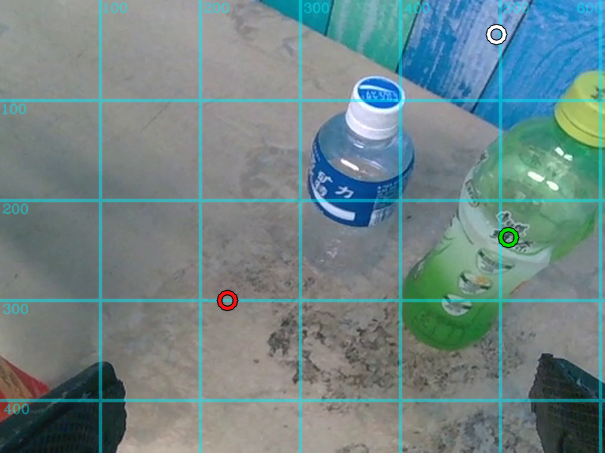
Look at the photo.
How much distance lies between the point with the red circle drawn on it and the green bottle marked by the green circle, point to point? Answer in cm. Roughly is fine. Approximately 20 centimeters.
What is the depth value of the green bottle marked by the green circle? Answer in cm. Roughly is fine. The depth is 25 centimeters.
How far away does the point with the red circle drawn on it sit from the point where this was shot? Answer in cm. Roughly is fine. Looks like 37 centimeters.
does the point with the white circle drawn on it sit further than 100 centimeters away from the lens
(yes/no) no
